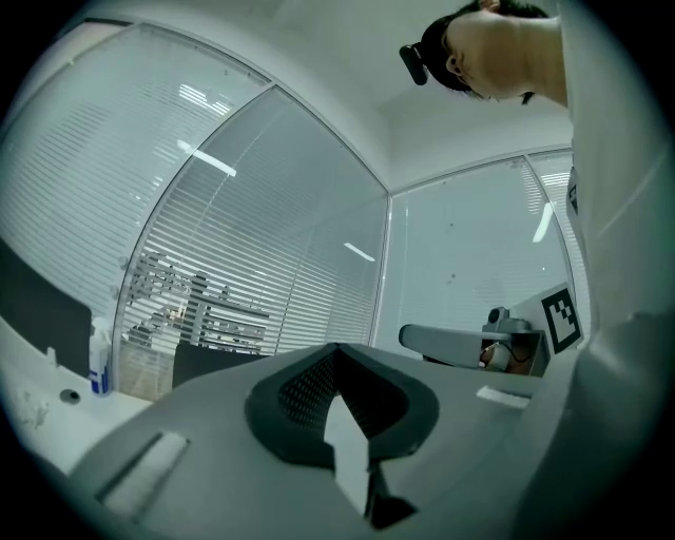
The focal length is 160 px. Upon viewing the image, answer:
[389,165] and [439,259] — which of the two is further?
[389,165]

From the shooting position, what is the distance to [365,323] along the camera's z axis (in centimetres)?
102.1

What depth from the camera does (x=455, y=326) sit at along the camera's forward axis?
728 millimetres

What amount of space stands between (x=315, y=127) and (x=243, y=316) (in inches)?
45.48

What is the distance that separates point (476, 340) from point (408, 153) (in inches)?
76.32

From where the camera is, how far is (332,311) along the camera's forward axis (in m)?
0.83

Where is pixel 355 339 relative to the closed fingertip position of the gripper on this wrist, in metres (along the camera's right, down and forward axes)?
(0.105, 0.395, 0.838)

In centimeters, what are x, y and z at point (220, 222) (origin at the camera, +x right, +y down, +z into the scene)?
(-42.6, -16.7, 49.5)

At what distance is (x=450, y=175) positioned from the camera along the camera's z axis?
3.288 ft

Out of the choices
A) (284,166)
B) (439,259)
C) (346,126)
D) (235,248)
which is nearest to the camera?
(235,248)

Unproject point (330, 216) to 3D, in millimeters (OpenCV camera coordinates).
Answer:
(-41, -286, 866)

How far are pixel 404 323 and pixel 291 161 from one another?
3.723 feet

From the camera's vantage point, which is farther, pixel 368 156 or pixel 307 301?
pixel 368 156

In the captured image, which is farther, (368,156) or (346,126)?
(368,156)

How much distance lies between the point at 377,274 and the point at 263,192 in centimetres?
88.9

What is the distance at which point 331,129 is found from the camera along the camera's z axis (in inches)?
35.52

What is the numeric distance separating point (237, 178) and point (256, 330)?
613 mm

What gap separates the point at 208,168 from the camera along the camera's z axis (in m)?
0.45

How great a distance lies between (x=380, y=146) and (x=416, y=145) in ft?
1.32

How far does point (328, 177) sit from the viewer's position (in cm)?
87.9

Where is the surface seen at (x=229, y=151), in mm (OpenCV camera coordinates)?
(-450, -484, 498)

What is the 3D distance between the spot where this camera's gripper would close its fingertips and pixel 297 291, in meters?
0.62

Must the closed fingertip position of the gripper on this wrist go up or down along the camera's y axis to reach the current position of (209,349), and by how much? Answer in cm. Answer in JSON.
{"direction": "down", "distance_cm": 22.7}

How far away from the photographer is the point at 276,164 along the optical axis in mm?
653

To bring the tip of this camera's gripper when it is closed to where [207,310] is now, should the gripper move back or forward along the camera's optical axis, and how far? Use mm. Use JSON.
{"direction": "forward", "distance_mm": 337}

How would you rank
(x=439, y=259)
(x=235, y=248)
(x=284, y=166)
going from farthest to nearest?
1. (x=439, y=259)
2. (x=284, y=166)
3. (x=235, y=248)

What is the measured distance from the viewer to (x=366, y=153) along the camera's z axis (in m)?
1.19
